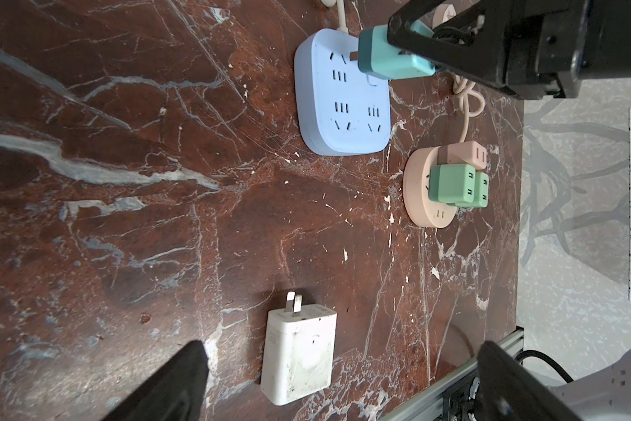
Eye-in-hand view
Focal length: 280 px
Input: Suppose the white charger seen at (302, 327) gets packed so it sits right over the round power strip. In the photo, does the white charger move right or left?
Output: right
Input: Assuming the lens faces north, is the round power strip west or east of the white charger?
Output: east
Input: If the white charger and the round power strip were towed in a line straight toward the camera, would the round power strip be in front?
Output: no
Input: If this image were a map with north pointing up, which of the white charger or the round power strip would lie further north?
Output: the round power strip
